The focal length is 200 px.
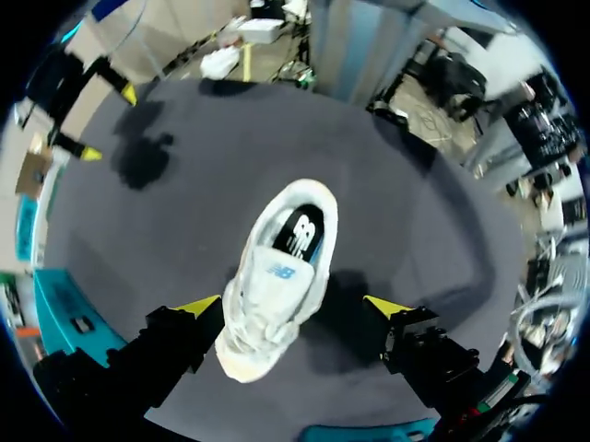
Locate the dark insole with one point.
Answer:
(300, 230)

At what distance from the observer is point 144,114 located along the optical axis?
12.94 inches

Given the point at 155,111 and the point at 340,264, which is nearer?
the point at 340,264

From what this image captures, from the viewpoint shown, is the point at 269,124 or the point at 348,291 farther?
the point at 269,124

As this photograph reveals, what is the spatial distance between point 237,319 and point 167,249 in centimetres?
18.7

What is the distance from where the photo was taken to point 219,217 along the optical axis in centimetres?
29.1

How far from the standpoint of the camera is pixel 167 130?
0.319m

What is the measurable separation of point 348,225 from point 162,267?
1.044 feet

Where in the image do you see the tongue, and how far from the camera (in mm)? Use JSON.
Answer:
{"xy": [277, 273], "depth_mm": 186}

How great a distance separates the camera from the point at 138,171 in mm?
302

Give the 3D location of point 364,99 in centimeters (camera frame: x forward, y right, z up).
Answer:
(61.2, 27.8, 49.3)

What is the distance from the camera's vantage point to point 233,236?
28.6 cm

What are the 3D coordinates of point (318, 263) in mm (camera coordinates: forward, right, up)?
(197, 26, -39)

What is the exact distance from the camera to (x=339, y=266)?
0.929 feet

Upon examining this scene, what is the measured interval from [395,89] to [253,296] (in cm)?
128.7

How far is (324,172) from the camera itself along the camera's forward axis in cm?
30.8

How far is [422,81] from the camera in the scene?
1339mm

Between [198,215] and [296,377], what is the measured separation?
314 mm

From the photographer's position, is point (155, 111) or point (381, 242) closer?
point (381, 242)
